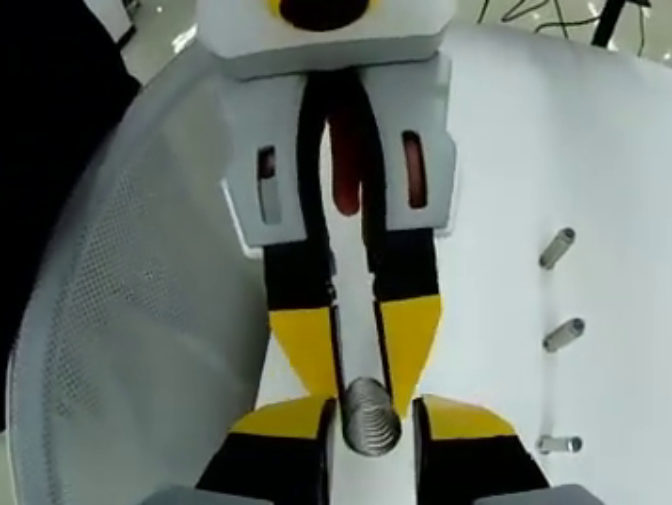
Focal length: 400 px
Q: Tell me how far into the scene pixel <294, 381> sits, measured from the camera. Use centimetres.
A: Pixel <294, 381> sits about 31.5 cm away.
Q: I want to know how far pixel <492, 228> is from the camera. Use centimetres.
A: The depth is 35.7 cm.
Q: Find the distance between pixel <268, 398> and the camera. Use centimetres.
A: It's about 31.2 cm away.
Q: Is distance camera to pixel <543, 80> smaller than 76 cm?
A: yes
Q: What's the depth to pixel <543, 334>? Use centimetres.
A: Estimated at 30.7 cm.
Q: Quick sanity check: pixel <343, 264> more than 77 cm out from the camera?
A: no
